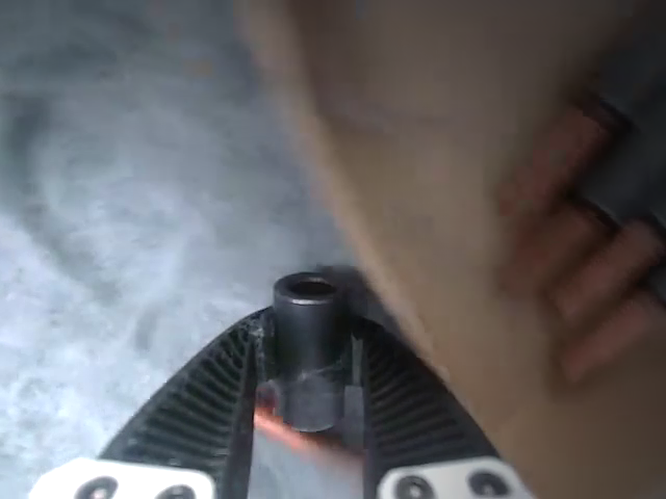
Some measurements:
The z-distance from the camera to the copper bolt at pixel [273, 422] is five inches.
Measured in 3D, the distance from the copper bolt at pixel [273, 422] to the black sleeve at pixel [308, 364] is one inch.
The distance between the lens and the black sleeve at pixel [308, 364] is four inches.
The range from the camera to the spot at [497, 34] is five inches.
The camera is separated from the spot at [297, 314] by four inches.
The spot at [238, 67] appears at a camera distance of five inches.
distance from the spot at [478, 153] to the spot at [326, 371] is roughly three inches
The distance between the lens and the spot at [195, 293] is five inches.
